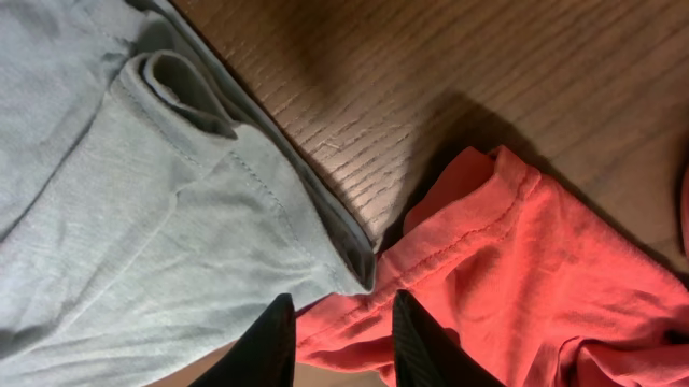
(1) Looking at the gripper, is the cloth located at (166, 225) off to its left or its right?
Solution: left
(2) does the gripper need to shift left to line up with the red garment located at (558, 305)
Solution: no
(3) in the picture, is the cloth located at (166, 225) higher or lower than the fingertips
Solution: higher
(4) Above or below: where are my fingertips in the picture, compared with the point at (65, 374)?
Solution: above
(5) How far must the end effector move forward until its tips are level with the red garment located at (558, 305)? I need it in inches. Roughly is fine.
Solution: roughly 2in
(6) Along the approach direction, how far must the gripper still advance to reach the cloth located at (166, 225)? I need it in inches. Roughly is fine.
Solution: roughly 3in
